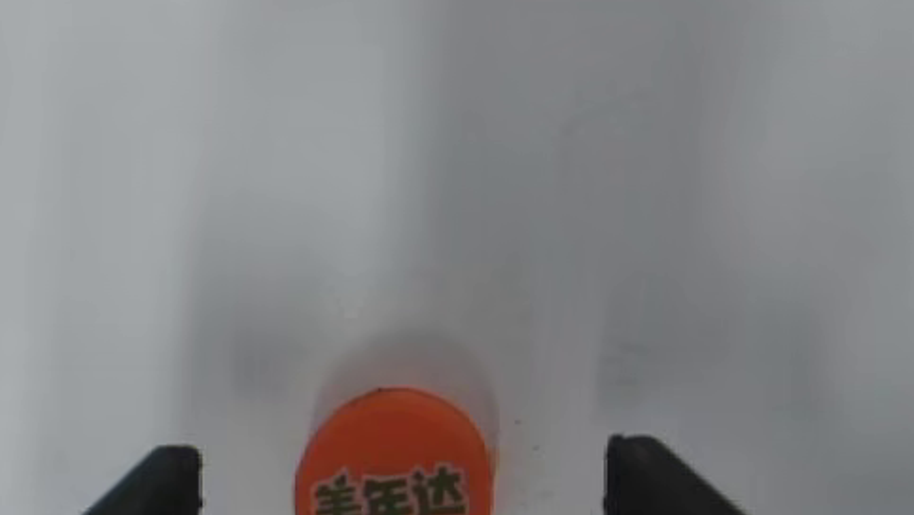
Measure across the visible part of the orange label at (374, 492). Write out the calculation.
Real size ≈ 2.9 cm
Endpoints: (296, 492), (491, 492)
Size in pixels = 491 − 296 = 195 px
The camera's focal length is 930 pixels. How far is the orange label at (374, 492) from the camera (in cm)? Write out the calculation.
Depth = focal length × real size ÷ size in pixels = 930 × 2.9 ÷ 195 = 13.8 cm
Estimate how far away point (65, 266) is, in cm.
15.3
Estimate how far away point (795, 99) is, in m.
0.143
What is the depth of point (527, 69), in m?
0.145
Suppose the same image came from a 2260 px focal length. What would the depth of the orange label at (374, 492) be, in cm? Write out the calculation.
Depth = focal length × real size ÷ size in pixels = 2260 × 2.9 ÷ 195 = 33.6 cm
